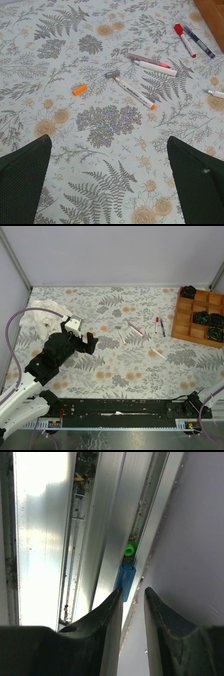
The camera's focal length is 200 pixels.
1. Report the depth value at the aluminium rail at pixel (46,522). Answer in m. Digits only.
0.088
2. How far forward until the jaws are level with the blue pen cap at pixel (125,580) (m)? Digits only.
0.007
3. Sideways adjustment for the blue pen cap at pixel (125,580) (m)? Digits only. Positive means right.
-0.006
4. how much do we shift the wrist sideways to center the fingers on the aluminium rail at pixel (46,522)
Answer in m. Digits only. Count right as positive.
-0.038
